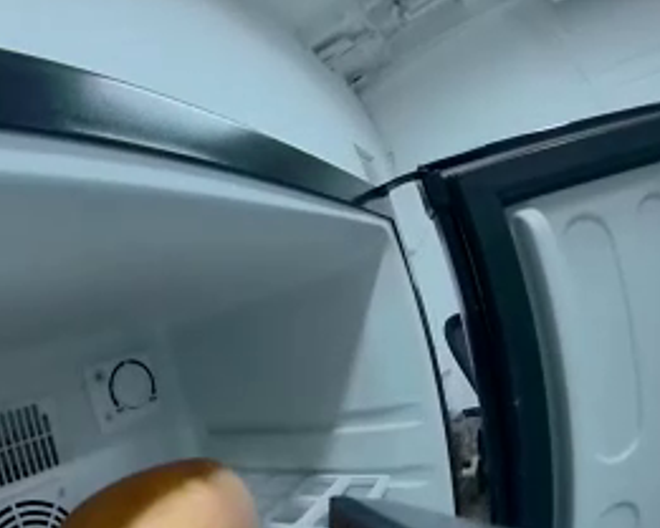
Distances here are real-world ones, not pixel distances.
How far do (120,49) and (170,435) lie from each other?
1235 mm

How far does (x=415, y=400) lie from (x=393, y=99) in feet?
12.351

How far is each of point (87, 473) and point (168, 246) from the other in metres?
0.214

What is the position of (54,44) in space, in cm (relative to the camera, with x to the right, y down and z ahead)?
(-68.1, -64.8, 79.5)

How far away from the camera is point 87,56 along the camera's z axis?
88.8 centimetres

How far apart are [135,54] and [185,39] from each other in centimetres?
39.9

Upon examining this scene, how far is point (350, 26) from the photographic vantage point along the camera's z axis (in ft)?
9.495

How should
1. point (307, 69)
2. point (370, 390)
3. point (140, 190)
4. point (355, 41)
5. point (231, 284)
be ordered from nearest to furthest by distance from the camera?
point (140, 190), point (231, 284), point (370, 390), point (307, 69), point (355, 41)

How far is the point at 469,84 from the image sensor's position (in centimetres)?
339.7

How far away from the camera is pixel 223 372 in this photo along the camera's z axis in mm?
293

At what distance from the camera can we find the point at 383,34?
3123 millimetres

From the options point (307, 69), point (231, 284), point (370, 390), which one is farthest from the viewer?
point (307, 69)

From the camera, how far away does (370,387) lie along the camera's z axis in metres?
0.253

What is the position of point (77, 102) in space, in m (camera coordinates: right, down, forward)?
(-0.047, -0.035, 0.062)

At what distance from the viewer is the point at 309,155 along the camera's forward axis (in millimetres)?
163

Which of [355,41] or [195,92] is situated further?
[355,41]

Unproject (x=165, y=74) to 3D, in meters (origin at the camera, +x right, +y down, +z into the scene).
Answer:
(-0.513, -0.680, 1.186)

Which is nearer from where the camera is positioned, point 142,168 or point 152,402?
point 142,168

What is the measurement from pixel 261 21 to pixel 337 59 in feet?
3.434

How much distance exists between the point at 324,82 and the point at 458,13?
1556 mm

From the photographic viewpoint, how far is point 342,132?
8.889 feet

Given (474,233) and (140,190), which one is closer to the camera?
(140,190)

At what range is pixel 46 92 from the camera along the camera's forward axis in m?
0.056
